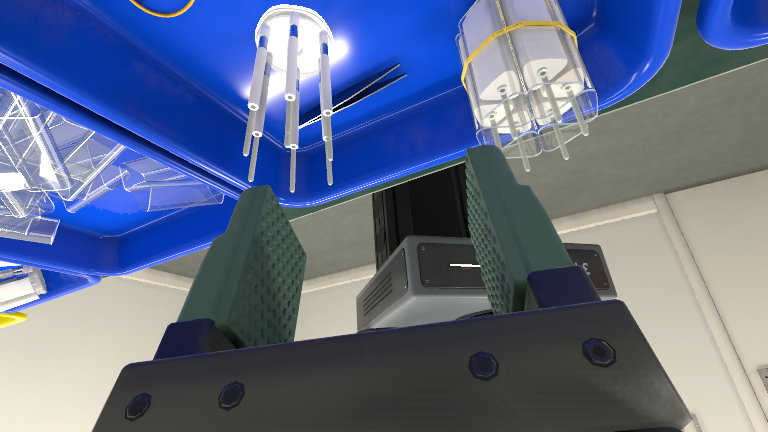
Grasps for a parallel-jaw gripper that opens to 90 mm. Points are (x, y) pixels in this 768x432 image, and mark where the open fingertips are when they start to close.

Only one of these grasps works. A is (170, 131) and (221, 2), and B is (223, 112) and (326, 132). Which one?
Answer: B

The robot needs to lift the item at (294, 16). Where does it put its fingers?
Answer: [[252, 52], [283, 157]]

